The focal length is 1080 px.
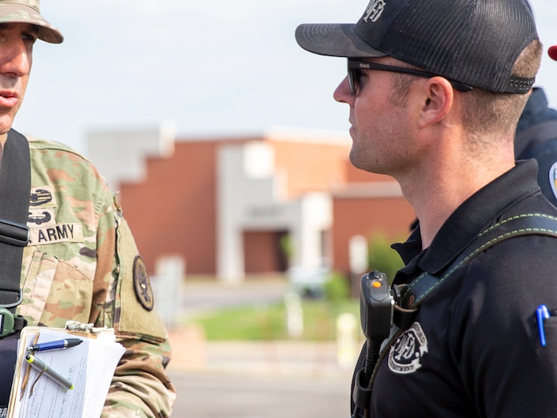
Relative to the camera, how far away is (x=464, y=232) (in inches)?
71.2

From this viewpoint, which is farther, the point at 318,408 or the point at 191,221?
the point at 191,221

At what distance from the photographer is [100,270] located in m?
2.71

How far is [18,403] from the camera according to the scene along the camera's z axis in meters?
2.32

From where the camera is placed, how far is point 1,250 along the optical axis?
2552 mm

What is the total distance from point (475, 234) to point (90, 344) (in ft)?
3.22

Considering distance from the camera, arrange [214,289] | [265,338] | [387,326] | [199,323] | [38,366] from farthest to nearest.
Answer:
[214,289] > [199,323] > [265,338] > [38,366] > [387,326]

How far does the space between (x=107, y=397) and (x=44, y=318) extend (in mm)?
251

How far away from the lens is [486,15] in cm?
187

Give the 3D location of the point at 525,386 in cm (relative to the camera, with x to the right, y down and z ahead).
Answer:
(36, 26, 159)

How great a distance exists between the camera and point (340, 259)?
46.7 m

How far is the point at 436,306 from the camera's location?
5.76 ft

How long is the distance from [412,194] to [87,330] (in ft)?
2.86

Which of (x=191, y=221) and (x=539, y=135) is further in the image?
(x=191, y=221)

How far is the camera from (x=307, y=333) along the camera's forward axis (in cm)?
2259

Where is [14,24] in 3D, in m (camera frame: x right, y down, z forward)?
(-0.64, -0.45, 2.61)

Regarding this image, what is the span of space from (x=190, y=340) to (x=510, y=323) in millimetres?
15741

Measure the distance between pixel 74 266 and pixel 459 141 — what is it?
114 cm

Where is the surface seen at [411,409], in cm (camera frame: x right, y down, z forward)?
(22, 33, 174)

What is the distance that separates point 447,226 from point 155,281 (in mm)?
19326

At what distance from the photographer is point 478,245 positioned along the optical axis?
1.76m

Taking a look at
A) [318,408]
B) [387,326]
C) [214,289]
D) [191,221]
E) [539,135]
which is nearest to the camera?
[387,326]

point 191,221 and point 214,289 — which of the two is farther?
point 191,221
